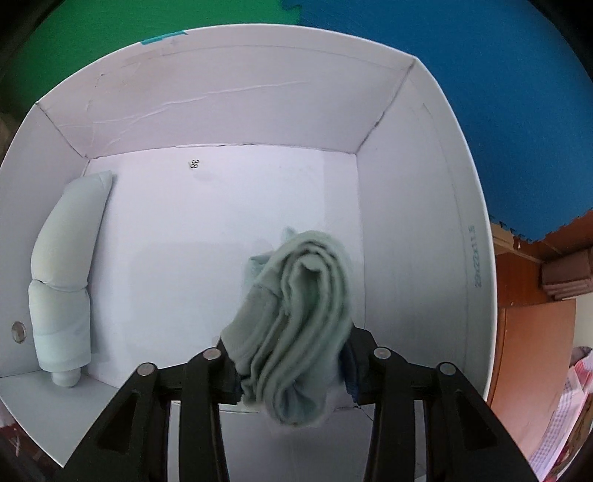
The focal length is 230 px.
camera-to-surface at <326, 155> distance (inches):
7.3
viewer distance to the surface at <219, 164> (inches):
6.8
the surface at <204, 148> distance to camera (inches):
6.8
